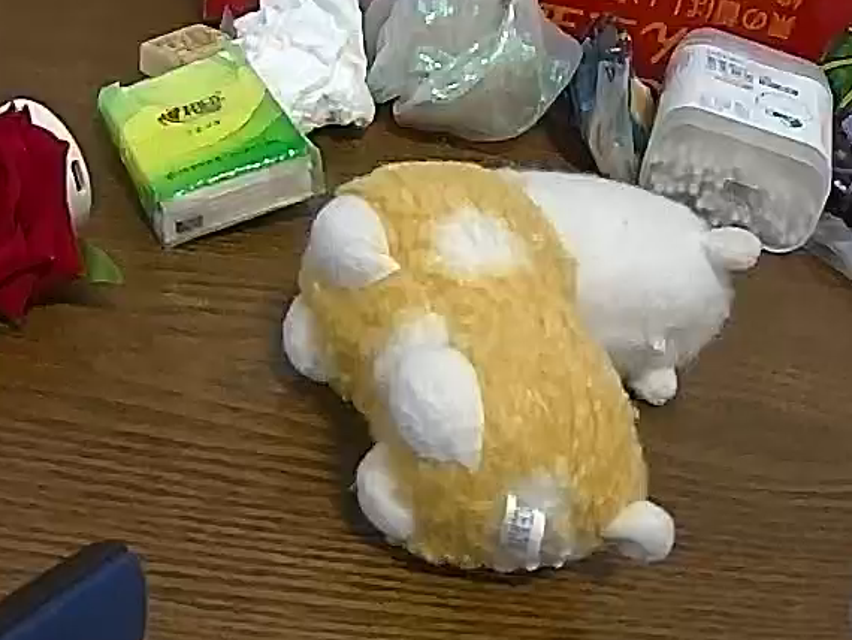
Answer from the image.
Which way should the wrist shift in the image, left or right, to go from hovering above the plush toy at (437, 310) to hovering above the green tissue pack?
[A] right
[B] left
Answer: [B]
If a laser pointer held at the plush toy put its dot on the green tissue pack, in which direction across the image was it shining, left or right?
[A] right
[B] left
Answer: [B]
